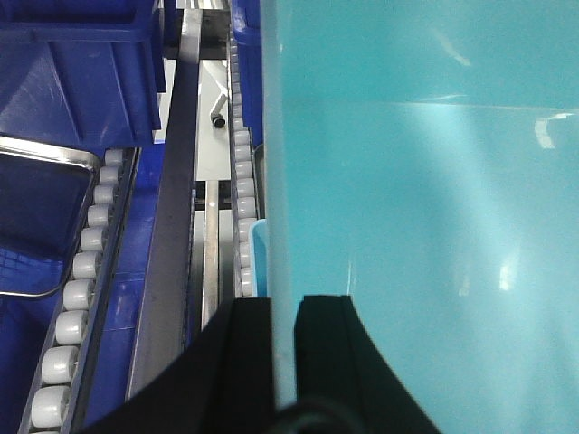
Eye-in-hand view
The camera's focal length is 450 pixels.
Of the surface at (112, 174) and the steel rail at (173, 235), which sits deeper in the scene?
surface at (112, 174)

From the camera, how far is the surface at (448, 286) in mm? Just the number.
208

Report the depth value at the surface at (170, 110). (in mm) Just the number.
623

Give the 3D distance separating the surface at (413, 20) and the steel rail at (173, 235). (in mm) Just the number.
321

Given the surface at (261, 374) and the surface at (322, 264), return the one closer to the camera.
surface at (261, 374)

does the surface at (413, 20) exceed 400 millimeters in distance from the camera
(yes/no)
no

What's the distance from my viewpoint to the surface at (450, 38) in mm? Just the number.
237

Estimate, in the real 3D scene, the distance from the surface at (448, 286) to the surface at (170, 110). (in mm) Just the number.
501

